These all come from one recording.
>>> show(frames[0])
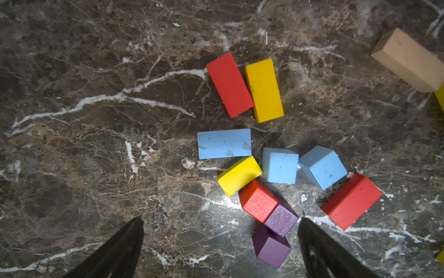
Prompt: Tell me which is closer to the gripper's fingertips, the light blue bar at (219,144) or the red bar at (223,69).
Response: light blue bar

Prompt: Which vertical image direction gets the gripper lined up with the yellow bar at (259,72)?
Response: up

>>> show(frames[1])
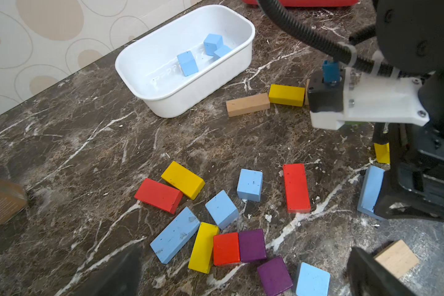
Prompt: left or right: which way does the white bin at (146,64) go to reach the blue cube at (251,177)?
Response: right

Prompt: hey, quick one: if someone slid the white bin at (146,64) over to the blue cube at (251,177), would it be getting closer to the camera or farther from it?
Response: closer

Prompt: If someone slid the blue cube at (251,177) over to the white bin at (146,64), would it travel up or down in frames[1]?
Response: up

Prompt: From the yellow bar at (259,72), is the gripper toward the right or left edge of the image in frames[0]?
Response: left

